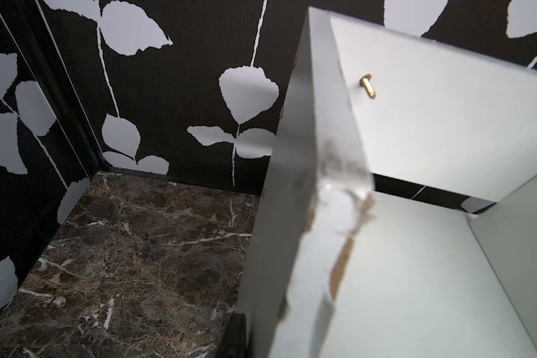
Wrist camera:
Is the gripper going to be short of the brass screw @ (365, 81) even after moving 19 cm in the direction it points?
No.
What horizontal-and-vertical displacement aligns the gripper with the brass screw @ (365, 81) in centimetres? Positive means right and down.
5.7, -8.4
